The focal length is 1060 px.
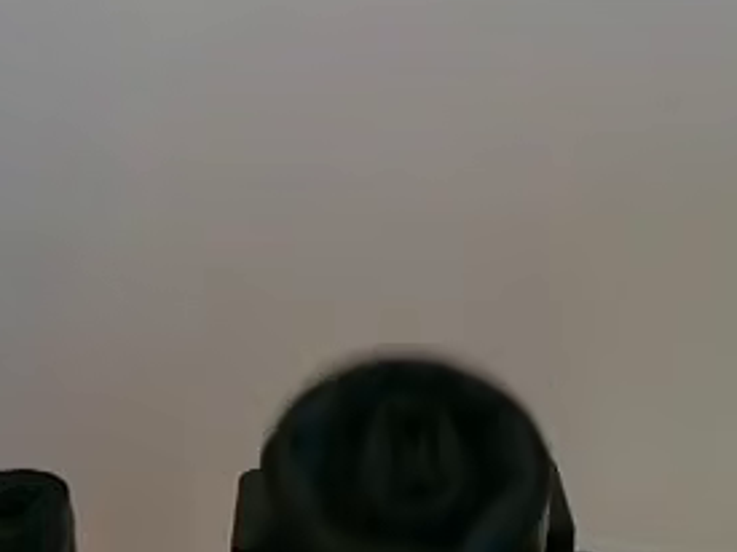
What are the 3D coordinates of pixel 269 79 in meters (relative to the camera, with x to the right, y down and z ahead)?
(-0.040, -0.080, 0.423)

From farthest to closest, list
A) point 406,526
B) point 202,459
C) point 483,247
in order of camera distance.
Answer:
point 202,459 → point 483,247 → point 406,526

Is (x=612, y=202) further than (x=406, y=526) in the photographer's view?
Yes

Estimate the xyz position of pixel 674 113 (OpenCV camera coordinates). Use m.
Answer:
(0.117, -0.062, 0.398)

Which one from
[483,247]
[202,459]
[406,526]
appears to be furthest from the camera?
[202,459]

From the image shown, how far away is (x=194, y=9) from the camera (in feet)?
1.37

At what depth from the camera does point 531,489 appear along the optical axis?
0.13 m

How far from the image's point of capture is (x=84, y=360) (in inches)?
19.31

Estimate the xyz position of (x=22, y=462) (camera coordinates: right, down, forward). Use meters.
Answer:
(-0.167, 0.089, 0.520)

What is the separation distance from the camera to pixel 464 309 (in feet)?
1.46

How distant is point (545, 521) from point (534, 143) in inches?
11.45

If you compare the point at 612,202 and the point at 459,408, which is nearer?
the point at 459,408

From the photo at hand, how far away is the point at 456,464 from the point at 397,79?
0.30 meters

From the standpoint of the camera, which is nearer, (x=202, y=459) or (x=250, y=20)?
(x=250, y=20)

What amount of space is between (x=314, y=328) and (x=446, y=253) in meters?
0.07

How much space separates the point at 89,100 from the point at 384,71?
127 millimetres

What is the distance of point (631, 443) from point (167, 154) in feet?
0.76

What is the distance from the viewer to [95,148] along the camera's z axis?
0.45 m

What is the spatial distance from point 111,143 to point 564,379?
216 millimetres

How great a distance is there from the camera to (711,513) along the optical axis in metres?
0.46

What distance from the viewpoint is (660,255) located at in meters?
0.42

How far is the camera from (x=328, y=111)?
42.4 centimetres

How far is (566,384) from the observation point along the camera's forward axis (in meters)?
0.45
